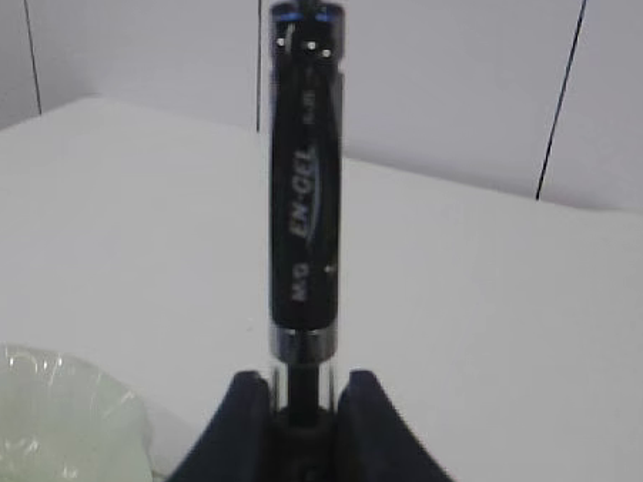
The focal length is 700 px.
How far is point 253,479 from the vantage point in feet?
0.279

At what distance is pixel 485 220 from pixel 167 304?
1.288 ft

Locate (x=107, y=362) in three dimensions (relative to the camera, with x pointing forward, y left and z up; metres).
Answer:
(0.558, 0.171, -0.098)

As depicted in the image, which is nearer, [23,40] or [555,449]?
[555,449]

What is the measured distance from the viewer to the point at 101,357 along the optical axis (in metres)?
0.564

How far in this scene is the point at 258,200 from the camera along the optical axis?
836mm

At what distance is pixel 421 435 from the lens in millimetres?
508

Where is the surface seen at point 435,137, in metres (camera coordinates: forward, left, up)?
(0.926, -0.150, 0.136)

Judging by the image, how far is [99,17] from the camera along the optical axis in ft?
3.542

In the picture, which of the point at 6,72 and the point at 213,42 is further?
the point at 6,72

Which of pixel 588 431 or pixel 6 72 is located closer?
pixel 588 431

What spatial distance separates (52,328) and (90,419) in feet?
0.543

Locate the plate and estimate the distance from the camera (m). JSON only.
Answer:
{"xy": [63, 417], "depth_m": 0.462}

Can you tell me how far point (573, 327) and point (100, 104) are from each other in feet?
2.639

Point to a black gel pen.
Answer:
(307, 216)

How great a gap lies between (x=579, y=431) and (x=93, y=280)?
0.443 meters

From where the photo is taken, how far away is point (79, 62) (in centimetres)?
113.7

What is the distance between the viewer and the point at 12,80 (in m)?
1.227

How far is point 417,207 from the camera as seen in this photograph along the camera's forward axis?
847mm
